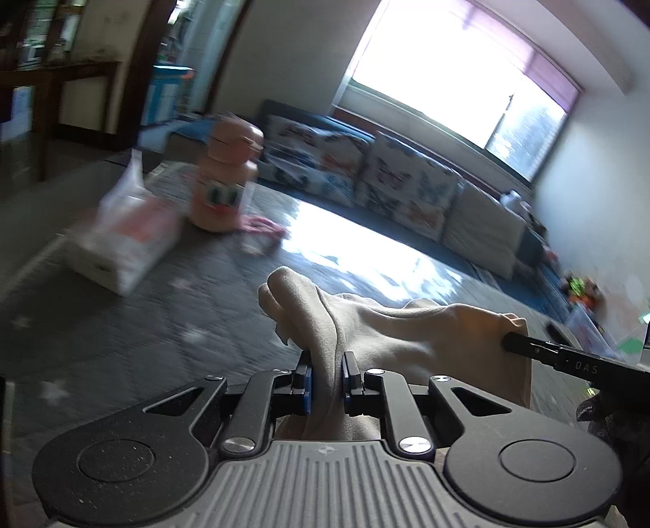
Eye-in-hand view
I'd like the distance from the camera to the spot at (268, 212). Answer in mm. 516 mm, roughly.
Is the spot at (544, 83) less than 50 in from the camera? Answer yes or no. no
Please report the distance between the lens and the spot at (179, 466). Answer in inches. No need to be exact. It's roughly 2 in from the lens.
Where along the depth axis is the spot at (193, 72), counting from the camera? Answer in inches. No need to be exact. 106 in or so.
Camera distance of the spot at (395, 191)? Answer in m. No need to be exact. The spot at (395, 191) sits about 1.74 m away.
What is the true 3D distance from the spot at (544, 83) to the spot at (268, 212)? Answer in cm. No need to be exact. It comes to 319 cm.
